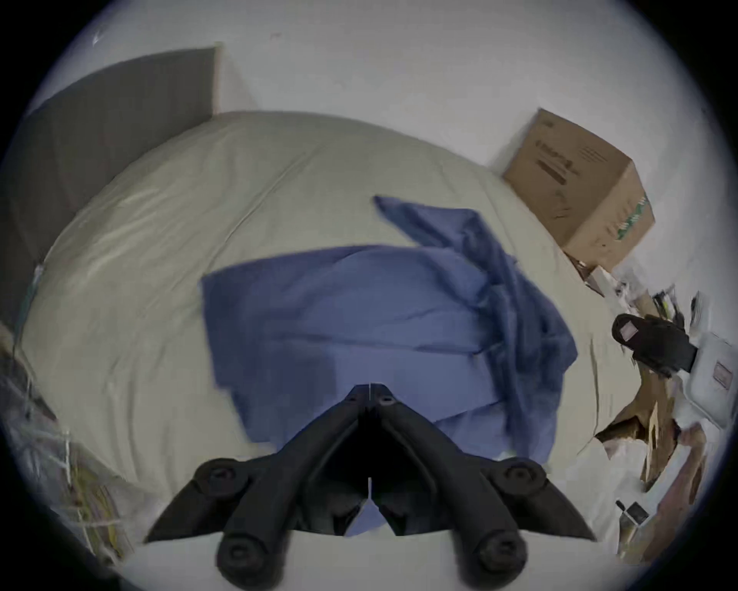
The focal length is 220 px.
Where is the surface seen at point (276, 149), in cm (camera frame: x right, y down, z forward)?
(-21.1, -33.5, 39.5)

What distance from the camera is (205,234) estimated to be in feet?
0.71

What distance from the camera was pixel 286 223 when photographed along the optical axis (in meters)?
0.26

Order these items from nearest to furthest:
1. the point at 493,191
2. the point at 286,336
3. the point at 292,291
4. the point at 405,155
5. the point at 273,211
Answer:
the point at 286,336 < the point at 292,291 < the point at 273,211 < the point at 405,155 < the point at 493,191

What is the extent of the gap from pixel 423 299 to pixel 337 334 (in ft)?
0.35

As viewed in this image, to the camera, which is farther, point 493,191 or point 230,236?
point 493,191

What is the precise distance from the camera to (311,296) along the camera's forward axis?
0.21m

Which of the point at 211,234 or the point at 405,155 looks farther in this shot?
the point at 405,155

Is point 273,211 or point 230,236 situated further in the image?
point 273,211

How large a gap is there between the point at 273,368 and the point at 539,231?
0.85 meters

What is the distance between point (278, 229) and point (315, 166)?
21.1 cm

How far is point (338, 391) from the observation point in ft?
0.54

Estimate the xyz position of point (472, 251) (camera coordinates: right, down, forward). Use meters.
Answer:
(0.167, -0.074, 0.325)

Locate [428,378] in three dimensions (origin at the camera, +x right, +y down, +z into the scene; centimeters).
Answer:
(5.6, 7.8, 19.6)

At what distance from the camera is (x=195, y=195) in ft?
0.82

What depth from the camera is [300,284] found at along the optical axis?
211mm

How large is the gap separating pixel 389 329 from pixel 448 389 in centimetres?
8.5

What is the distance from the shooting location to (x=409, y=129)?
0.82 m

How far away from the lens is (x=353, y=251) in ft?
0.84

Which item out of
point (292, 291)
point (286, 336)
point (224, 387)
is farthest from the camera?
point (292, 291)

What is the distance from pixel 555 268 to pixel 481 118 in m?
0.82

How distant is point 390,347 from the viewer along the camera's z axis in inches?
8.02

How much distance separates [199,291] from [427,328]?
0.792 feet
